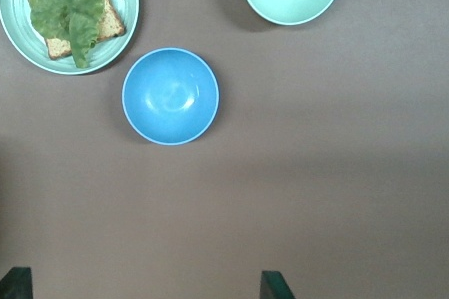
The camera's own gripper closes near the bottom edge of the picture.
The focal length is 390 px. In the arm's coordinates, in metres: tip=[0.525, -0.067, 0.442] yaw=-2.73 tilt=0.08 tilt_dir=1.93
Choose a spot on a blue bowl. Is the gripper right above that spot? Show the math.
Blue bowl: pixel (171, 90)
Spot straight below the gripper: (165, 142)
Offset right in the image ≈ 0.011 m
Offset up in the image ≈ 0.072 m
Image right, in the arm's axes = (cos(yaw), sin(yaw)) = (cos(-2.73), sin(-2.73)) = (-0.916, -0.400)
Image up, in the arm's axes = (-sin(yaw), cos(yaw)) = (0.400, -0.916)
Move = offset right × image right + offset up × image up = 0.011 × (-0.916, -0.400) + 0.072 × (0.400, -0.916) = (0.019, -0.070) m
Target = tip + move = (0.525, -0.067) + (0.019, -0.070) = (0.544, -0.137) m
Length of the move = √(0.019² + (-0.070)²) = 0.073 m
Lined up (within 0.02 m)? 0.073 ≥ 0.02, so no
